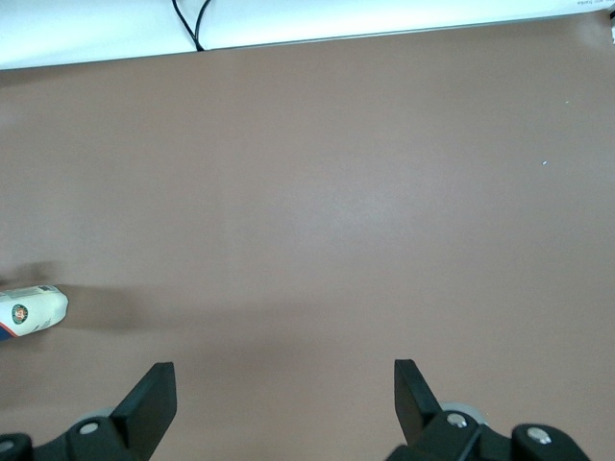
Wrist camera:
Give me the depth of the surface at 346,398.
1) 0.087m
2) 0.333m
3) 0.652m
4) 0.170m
3)

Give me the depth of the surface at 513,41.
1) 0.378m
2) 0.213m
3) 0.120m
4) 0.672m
4)

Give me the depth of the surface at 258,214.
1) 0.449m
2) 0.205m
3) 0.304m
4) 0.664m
4)

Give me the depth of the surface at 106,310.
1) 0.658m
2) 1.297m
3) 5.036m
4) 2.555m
1)

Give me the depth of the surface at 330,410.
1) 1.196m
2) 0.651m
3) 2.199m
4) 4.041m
2)

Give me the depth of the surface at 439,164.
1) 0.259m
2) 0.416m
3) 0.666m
3)

